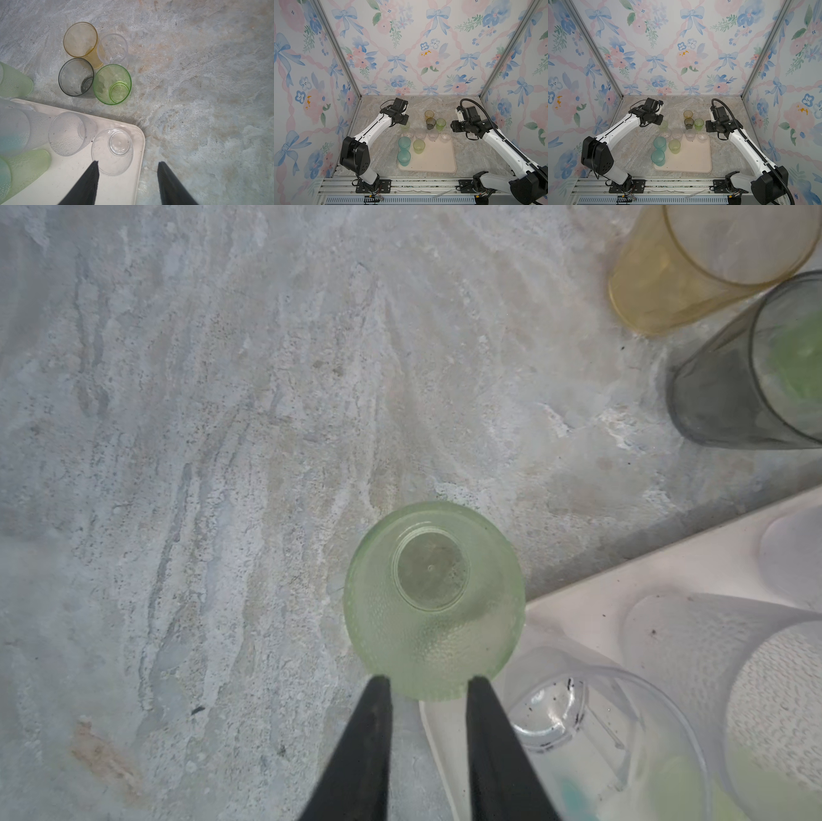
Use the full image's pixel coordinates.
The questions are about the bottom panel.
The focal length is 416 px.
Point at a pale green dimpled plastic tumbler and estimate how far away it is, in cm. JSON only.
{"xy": [434, 600], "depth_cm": 16.8}
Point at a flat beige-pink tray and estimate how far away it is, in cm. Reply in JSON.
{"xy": [587, 594], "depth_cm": 24.4}
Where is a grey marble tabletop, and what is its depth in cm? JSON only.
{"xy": [106, 402], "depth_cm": 25.4}
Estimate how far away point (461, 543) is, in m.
0.170
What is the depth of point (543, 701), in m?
0.233
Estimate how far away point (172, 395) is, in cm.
25.5
